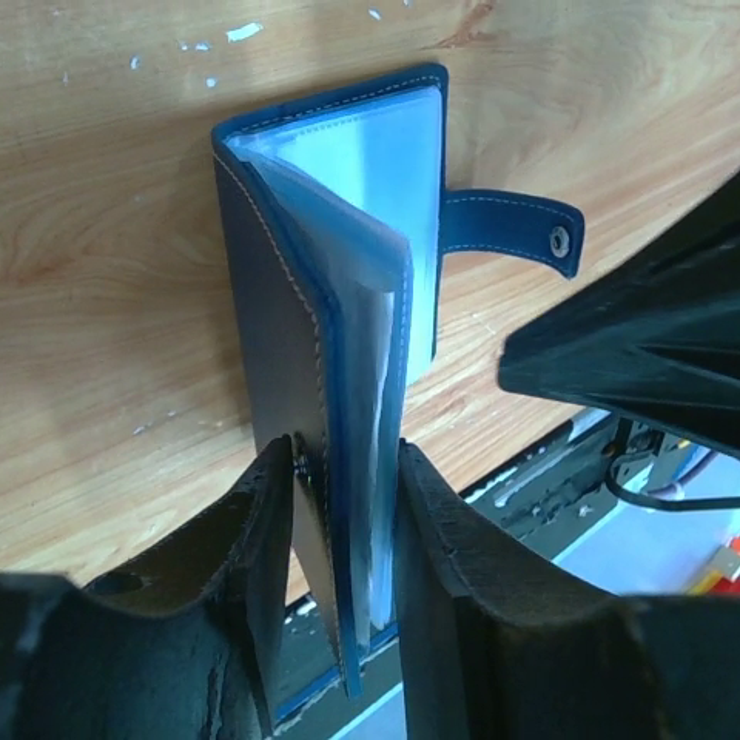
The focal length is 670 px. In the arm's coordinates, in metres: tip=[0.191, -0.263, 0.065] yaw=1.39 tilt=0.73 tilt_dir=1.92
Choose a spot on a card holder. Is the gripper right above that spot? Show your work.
Card holder: pixel (346, 219)
Spot straight below the gripper: (257, 382)
Offset right in the image ≈ -0.003 m
Offset up in the image ≈ 0.055 m
Image right, in the arm's axes = (cos(yaw), sin(yaw)) = (cos(1.39), sin(1.39)) = (0.180, 0.984)
Image up, in the arm's axes = (-sin(yaw), cos(yaw)) = (-0.984, 0.180)
Move = offset right * image right + offset up * image up = -0.003 * (0.180, 0.984) + 0.055 * (-0.984, 0.180) = (-0.055, 0.007) m
Goal = tip + move = (0.191, -0.263) + (-0.055, 0.007) = (0.136, -0.256) m
Length of the move = sqrt((-0.055)^2 + 0.007^2) = 0.055 m
Lined up (within 0.02 m)? 0.055 >= 0.02, so no
